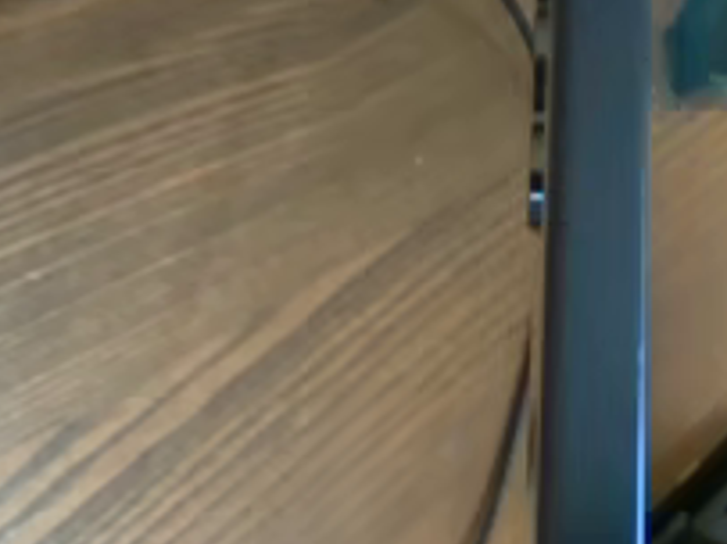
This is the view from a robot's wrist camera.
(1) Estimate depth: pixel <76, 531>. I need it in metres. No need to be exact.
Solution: 0.38 m.
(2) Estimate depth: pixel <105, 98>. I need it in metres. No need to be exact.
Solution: 0.37 m.
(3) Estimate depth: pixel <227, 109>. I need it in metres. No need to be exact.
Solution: 0.40 m.
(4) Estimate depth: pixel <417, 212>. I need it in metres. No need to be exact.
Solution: 0.46 m.
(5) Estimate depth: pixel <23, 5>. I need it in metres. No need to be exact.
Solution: 0.35 m.
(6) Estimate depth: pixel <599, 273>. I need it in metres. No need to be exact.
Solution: 0.09 m.
